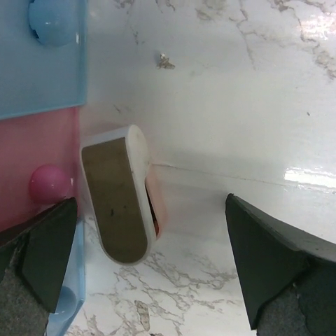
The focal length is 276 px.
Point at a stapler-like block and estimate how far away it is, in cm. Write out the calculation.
Position in the image: (115, 199)
Endpoints: (109, 132), (142, 260)
Apparent size = √((142 − 109)² + (260 − 132)²) = 132 px
True size ≈ 6.1 cm
Depth = focal length × true size ÷ apparent size = 276 × 6.1 ÷ 132 = 12.8 cm
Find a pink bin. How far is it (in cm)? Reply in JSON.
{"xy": [17, 162], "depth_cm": 11.7}
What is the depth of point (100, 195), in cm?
12.8
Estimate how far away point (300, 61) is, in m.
0.123
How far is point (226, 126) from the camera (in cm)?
14.0
